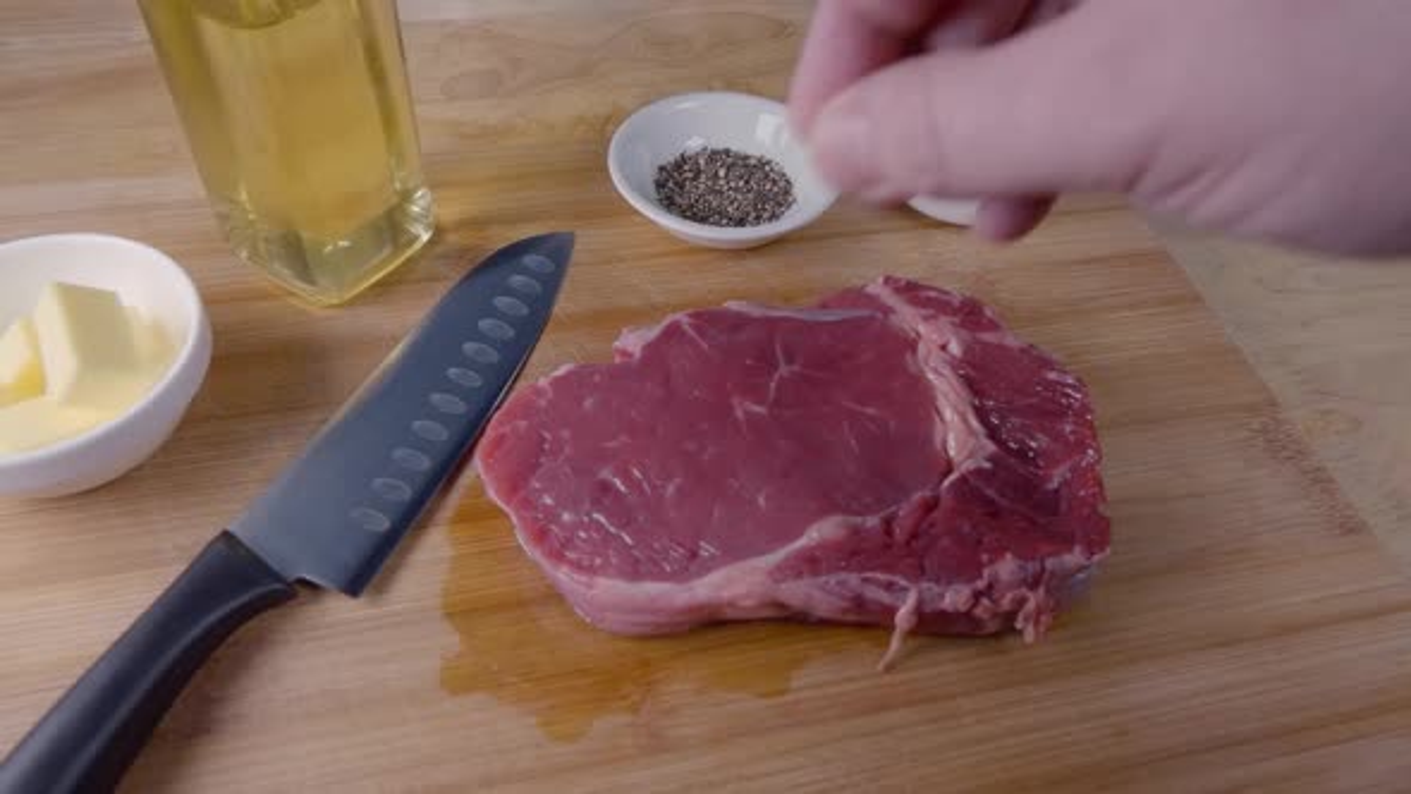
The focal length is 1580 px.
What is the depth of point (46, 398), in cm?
41.2
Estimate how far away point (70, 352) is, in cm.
40.6
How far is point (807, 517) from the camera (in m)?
0.41
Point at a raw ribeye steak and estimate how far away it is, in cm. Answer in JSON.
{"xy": [809, 469], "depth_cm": 41.8}
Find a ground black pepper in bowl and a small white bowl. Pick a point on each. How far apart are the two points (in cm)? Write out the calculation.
Ground black pepper in bowl: pixel (725, 187), depth ≈ 51.0 cm
Small white bowl: pixel (713, 132), depth ≈ 53.6 cm
Difference across the image ≈ 2.2 cm
Depth difference = 53.6 - 51.0 = 2.6 cm
Distance = √(difference across the image² + depth difference²) = √(2.2² + 2.6²) = 3.4 cm
